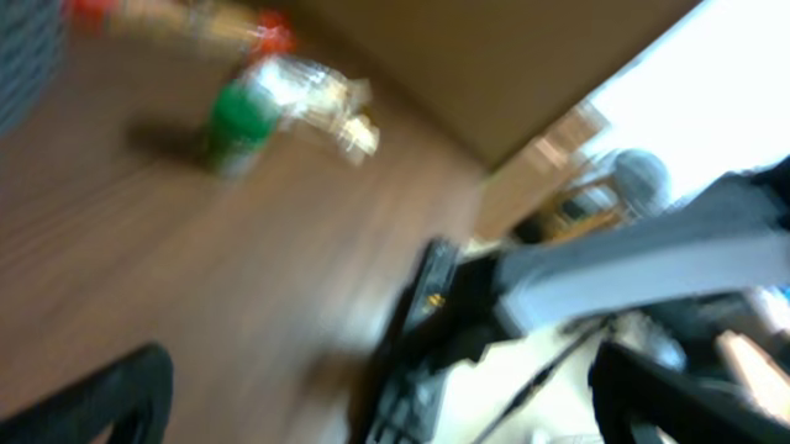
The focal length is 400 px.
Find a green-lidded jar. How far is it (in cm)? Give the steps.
Pixel: (245, 112)
Opposite edges: (223, 174), (253, 92)
Apparent size = √((253 - 223)² + (174 - 92)²) = 87 px
Physical size ≈ 9.8 cm
Depth = focal length × physical size / apparent size = 400 × 9.8 / 87 = 45.1 cm
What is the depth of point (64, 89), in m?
0.412
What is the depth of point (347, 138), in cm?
63.2
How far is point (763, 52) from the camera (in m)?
1.520
